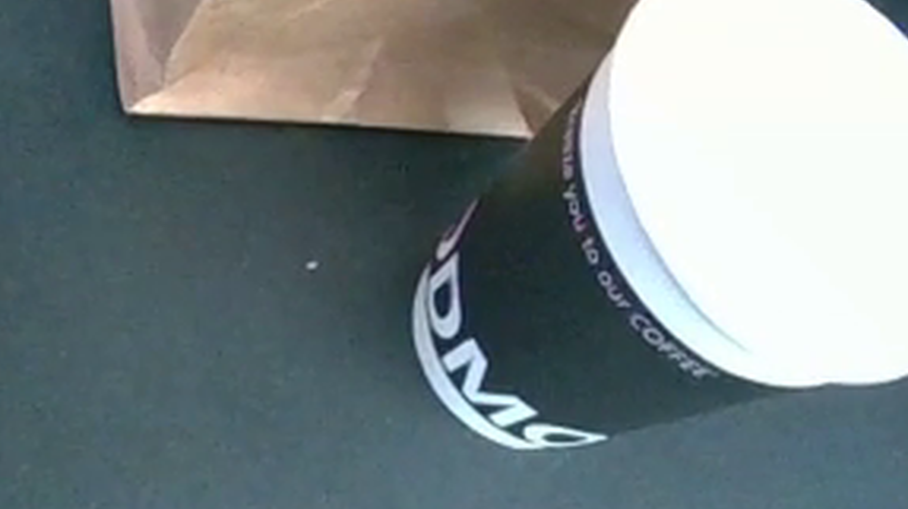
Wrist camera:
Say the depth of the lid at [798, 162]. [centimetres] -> 23.2 centimetres, roughly.
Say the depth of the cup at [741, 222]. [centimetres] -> 22.4 centimetres, roughly.
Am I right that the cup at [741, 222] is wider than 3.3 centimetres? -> yep
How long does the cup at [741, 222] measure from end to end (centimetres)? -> Around 11.5 centimetres long.
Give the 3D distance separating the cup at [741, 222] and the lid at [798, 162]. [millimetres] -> It comes to 20 millimetres.
